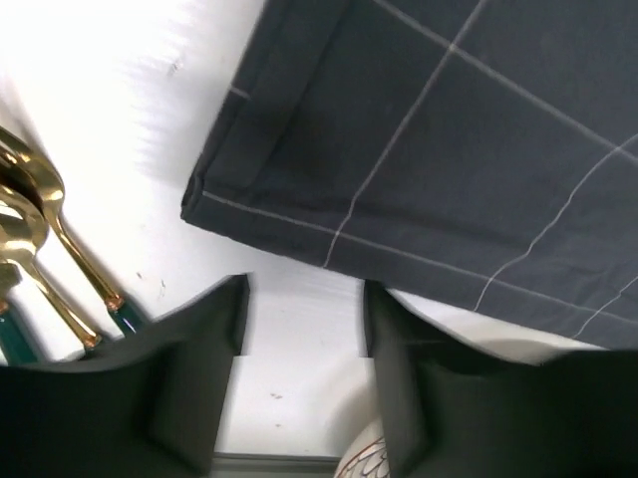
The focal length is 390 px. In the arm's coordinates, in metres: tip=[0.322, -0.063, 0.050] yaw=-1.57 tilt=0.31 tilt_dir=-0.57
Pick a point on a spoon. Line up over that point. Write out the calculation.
Spoon: pixel (30, 168)
Where the gripper would land: (293, 237)
Offset right in the picture: about -0.096 m
Offset up in the picture: about 0.039 m
Picture right, in the arm's axes = (cos(yaw), sin(yaw)) = (cos(-1.57), sin(-1.57)) = (0.001, -1.000)
Picture up, in the arm's axes = (-sin(yaw), cos(yaw)) = (1.000, 0.001)
Move = offset right * picture right + offset up * picture up = -0.096 * (0.001, -1.000) + 0.039 * (1.000, 0.001) = (0.039, 0.096) m
New position = tip + move = (0.322, -0.063) + (0.039, 0.096) = (0.361, 0.033) m
Length of the move = sqrt(0.039^2 + 0.096^2) = 0.104 m
Lined up already (within 0.02 m)? 0.104 >= 0.02, so no
